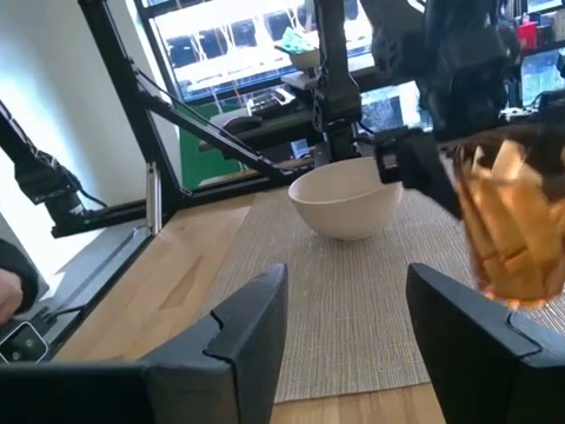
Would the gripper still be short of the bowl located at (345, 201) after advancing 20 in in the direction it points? no
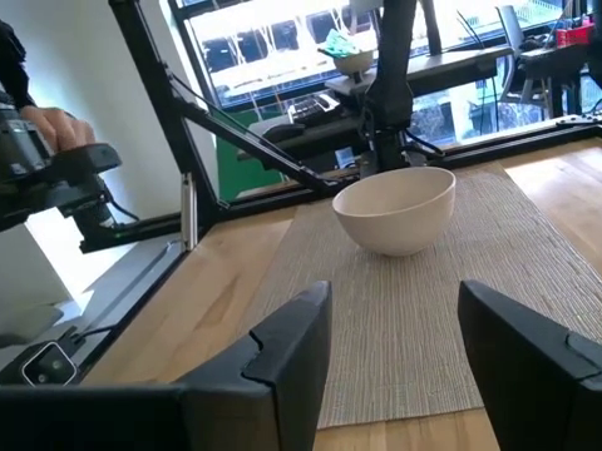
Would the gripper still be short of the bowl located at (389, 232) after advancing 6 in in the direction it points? yes
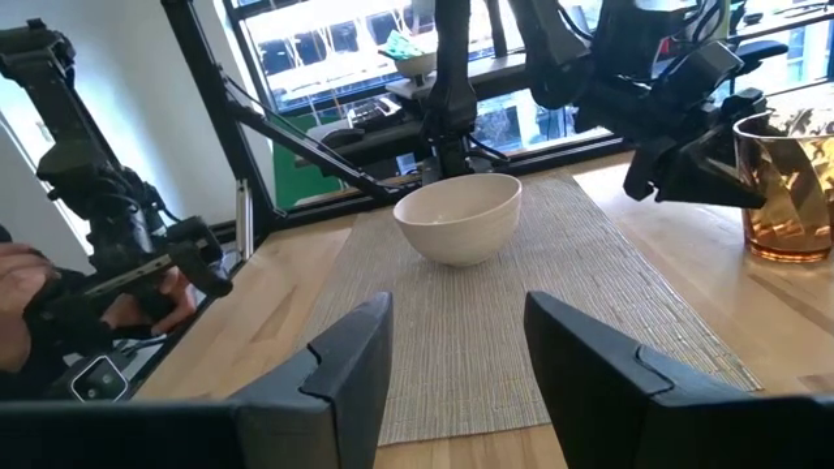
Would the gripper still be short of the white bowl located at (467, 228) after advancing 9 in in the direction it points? yes
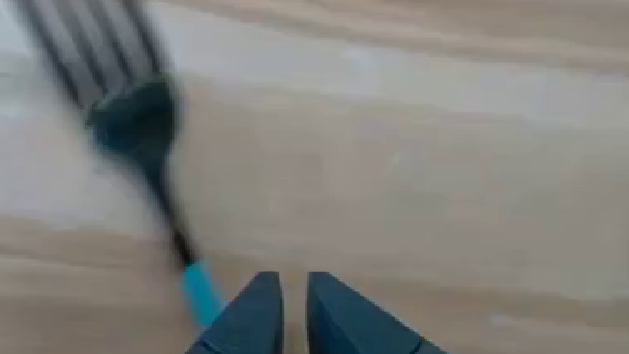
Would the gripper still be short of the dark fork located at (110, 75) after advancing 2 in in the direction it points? no
